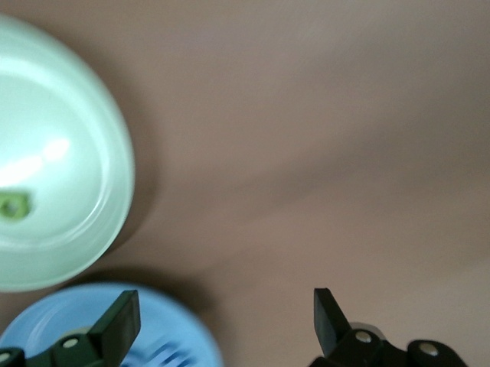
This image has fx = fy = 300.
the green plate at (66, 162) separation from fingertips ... 157 millimeters
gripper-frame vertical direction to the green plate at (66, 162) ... up
